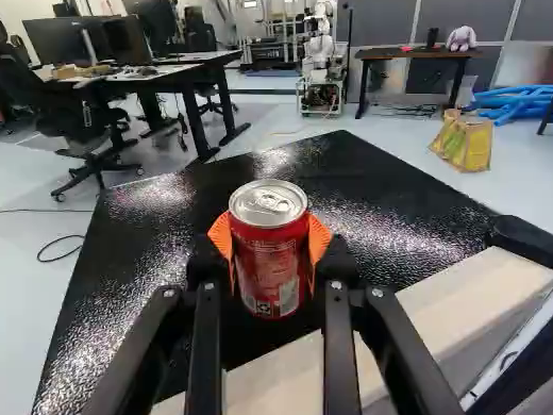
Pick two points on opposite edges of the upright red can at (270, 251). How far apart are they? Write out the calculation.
True span ≈ 10.8 cm
Opposite edges: (266, 179), (274, 318)
Span in pixels = √((274 − 266)² + (318 − 179)²) = 139 px
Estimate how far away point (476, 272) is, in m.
0.228
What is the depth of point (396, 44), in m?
2.894
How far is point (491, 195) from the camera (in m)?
1.548
